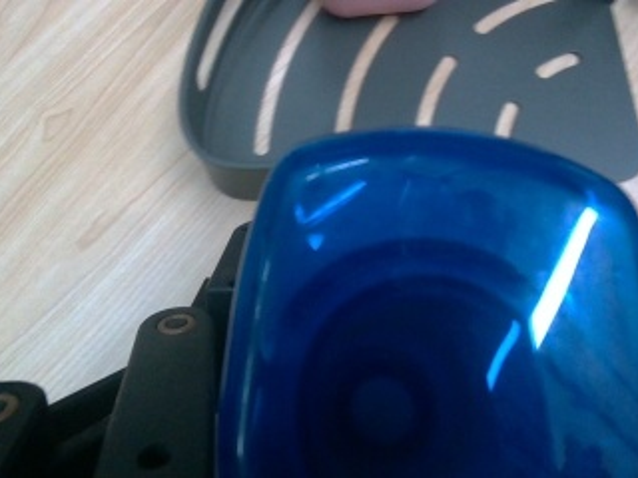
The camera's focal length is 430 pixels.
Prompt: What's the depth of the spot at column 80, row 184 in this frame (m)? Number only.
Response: 0.217

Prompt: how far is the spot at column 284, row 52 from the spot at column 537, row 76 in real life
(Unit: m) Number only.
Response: 0.135

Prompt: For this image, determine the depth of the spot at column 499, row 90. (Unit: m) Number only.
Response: 0.226

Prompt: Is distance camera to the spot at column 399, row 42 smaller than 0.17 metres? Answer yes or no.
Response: No.

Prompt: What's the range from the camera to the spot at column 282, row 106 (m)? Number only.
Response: 0.226

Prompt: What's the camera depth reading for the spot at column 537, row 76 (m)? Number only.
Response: 0.228

